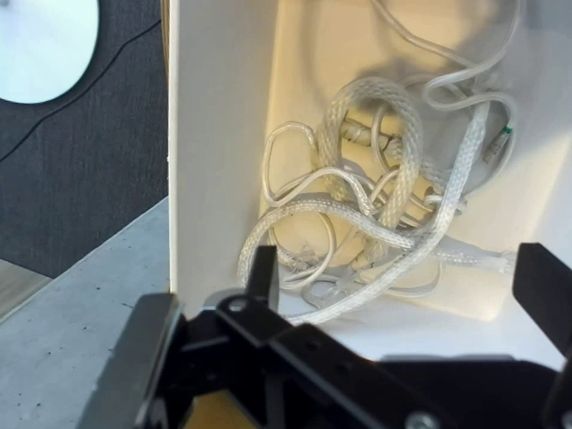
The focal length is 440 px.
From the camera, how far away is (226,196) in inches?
15.75

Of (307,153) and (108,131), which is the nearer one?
(307,153)

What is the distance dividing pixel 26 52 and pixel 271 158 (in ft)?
4.05

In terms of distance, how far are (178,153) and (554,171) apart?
308mm

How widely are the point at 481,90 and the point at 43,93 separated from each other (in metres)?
1.39

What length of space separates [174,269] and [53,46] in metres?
1.24

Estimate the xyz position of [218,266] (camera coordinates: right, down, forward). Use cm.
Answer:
(-6.2, 4.9, 41.6)

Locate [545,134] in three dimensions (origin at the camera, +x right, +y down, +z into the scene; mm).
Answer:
(217, -67, 350)

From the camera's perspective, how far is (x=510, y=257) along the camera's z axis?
39.7cm

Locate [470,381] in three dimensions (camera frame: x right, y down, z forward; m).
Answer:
(0.038, 0.034, 0.086)

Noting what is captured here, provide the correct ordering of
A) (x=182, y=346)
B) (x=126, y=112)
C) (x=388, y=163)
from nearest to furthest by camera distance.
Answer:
(x=182, y=346), (x=388, y=163), (x=126, y=112)

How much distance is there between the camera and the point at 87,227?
1551 millimetres

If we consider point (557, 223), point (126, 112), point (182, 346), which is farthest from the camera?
point (126, 112)

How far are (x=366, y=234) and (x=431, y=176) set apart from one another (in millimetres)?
87

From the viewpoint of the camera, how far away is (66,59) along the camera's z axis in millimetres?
1320

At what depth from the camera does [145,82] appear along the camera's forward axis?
129.3 centimetres

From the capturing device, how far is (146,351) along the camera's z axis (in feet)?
0.33

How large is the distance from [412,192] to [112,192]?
1.27 m

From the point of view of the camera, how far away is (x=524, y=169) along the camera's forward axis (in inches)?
14.43

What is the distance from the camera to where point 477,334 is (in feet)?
1.39

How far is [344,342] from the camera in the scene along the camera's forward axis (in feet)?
1.34

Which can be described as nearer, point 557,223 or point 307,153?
point 557,223

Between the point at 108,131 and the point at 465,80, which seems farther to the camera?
the point at 108,131
